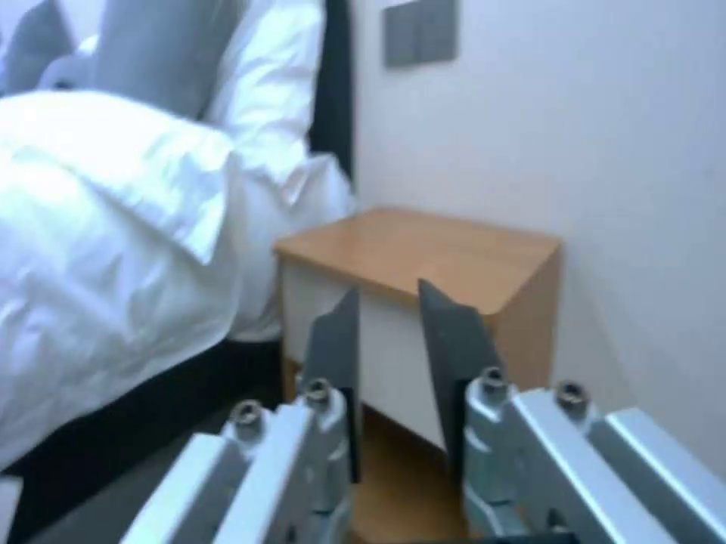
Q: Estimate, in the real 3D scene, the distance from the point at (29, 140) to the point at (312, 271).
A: approx. 401 millimetres
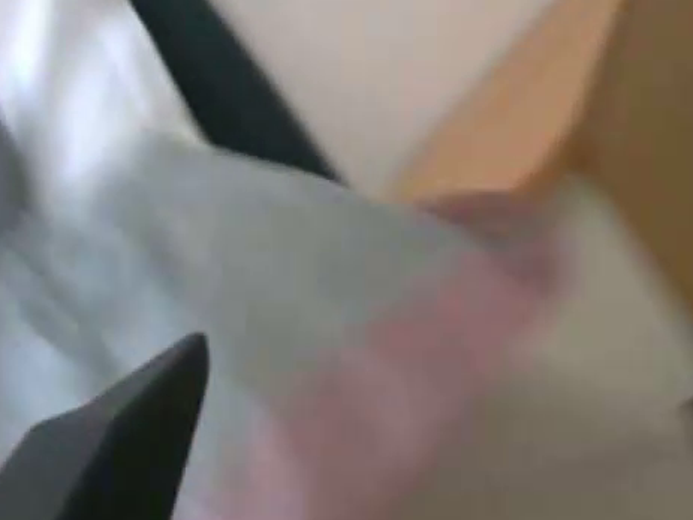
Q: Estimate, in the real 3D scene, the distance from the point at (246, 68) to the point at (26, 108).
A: approx. 256 millimetres
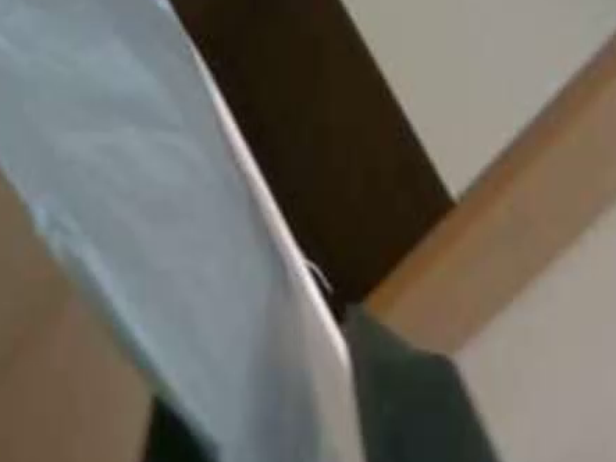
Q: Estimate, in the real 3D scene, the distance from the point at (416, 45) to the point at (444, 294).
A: approx. 145 millimetres
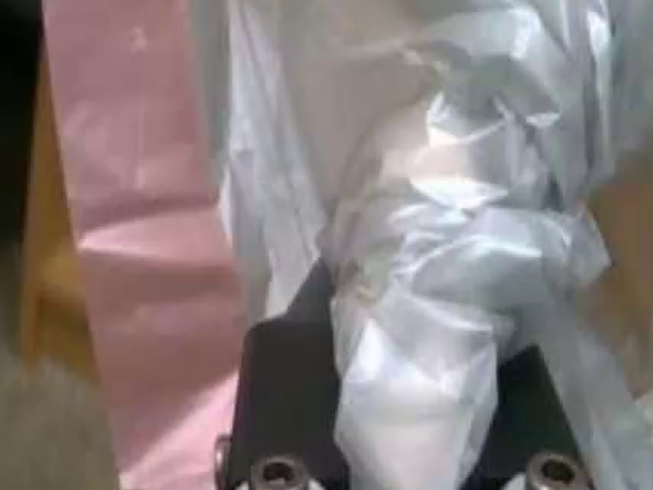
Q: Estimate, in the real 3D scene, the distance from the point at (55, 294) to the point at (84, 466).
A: approx. 100 millimetres
